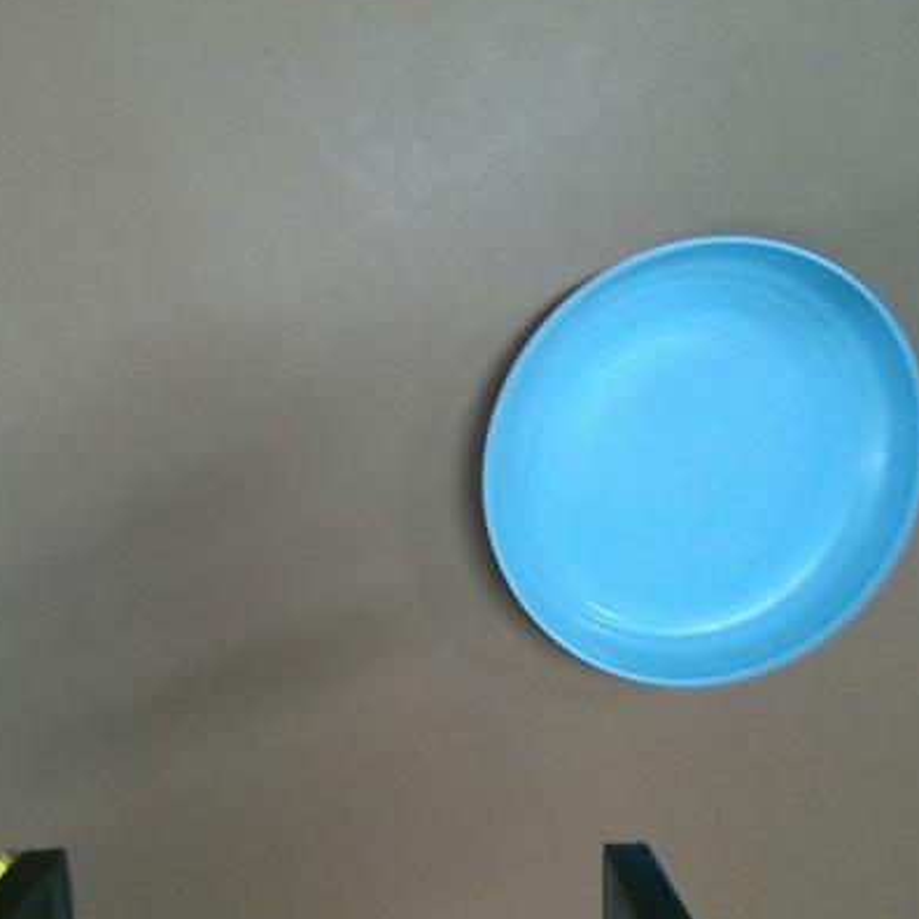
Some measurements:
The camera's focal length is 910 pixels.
the blue plate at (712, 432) side-to-side offset from the gripper axis:
Right: 15.3 cm.
depth reading for the blue plate:
40.3 cm.
